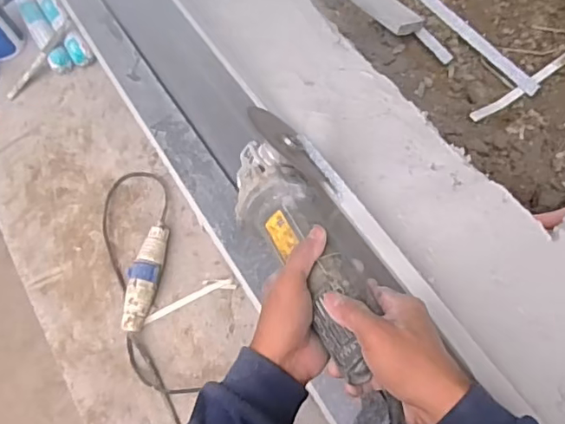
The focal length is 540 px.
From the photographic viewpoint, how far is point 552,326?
1.585 ft

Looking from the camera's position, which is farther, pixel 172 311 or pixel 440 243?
pixel 172 311

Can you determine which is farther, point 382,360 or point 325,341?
point 325,341

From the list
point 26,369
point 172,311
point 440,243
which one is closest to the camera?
point 440,243

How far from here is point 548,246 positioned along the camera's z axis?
523 mm

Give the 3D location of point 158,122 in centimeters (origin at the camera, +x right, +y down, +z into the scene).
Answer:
(-25.5, -18.3, 115.9)

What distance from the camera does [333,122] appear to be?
24.91 inches

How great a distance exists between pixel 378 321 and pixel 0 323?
1.678 meters

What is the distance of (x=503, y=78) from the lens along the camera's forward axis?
827 mm

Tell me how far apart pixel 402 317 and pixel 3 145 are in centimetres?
113.3

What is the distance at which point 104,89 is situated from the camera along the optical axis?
4.213 ft

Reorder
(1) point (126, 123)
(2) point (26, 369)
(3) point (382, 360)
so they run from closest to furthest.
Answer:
1. (3) point (382, 360)
2. (1) point (126, 123)
3. (2) point (26, 369)

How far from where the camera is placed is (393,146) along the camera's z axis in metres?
0.609

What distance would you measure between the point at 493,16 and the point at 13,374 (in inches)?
61.55

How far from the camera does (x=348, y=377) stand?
0.431 metres

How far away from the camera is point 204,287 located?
1006 mm

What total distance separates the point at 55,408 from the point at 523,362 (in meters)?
1.388

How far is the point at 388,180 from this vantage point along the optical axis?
583mm

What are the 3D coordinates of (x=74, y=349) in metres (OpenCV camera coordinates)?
(-0.376, 0.254, 0.998)

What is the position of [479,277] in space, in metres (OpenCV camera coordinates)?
(0.193, 0.065, 0.516)

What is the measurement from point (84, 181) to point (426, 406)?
96.9 cm

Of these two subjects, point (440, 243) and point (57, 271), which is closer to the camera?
point (440, 243)

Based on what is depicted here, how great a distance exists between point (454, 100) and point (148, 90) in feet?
2.195
